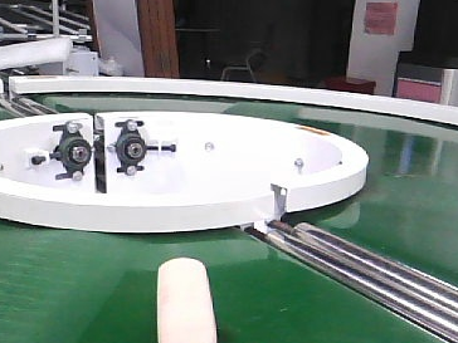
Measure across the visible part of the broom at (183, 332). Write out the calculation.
Real size ≈ 3.8 cm
Endpoints: (157, 332), (217, 332)
Apparent size = 217 − 157 = 60 px
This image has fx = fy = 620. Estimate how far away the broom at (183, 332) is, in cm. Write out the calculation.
Distance from the camera = focal length × real size / apparent size = 620 × 3.8 / 60 = 39.3 cm
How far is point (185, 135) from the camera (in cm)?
122.3
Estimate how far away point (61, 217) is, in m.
0.685
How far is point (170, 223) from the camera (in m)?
0.692
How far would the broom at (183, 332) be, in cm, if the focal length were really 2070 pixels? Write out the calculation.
Distance from the camera = focal length × real size / apparent size = 2070 × 3.8 / 60 = 131.1 cm
